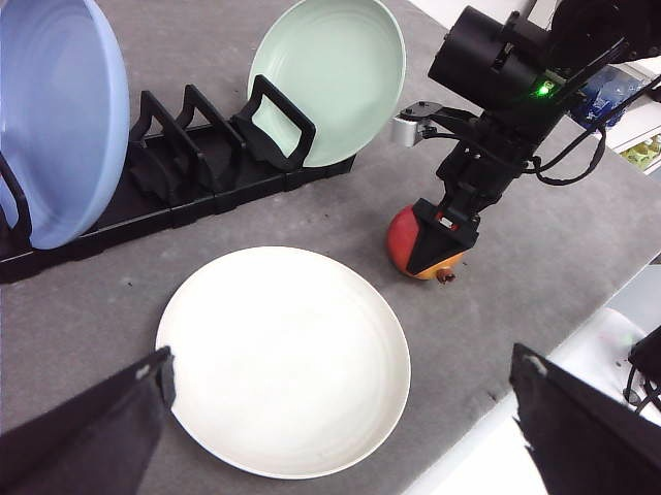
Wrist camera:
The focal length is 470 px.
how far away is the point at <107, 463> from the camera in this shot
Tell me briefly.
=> In this image, the depth of the point at <107, 463> is roughly 3.6 inches.
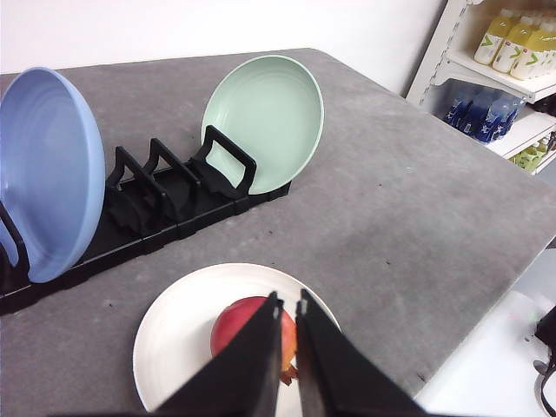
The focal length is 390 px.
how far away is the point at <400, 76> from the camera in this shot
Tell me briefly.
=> In this image, the depth of the point at <400, 76> is roughly 65.8 inches.
